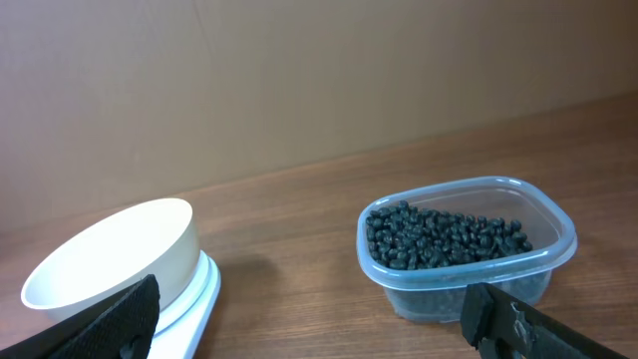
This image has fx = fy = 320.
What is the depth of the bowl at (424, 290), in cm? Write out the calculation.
Actual size ≈ 15.6 cm
Edges: (363, 269), (573, 225)
Size in pixels = √((573 - 363)² + (269 - 225)²) = 215 px
Depth = focal length × actual size / size in pixels = 320 × 15.6 / 215 = 23.2 cm
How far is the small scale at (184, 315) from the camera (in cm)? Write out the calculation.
Actual size ≈ 3.9 cm
Edges: (171, 303), (207, 318)
Size in pixels = √((207 - 171)² + (318 - 303)²) = 39 px
Depth = focal length × actual size / size in pixels = 320 × 3.9 / 39 = 32.0 cm
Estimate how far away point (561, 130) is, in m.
0.494
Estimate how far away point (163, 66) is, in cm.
58.0
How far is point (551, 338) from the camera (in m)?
0.064
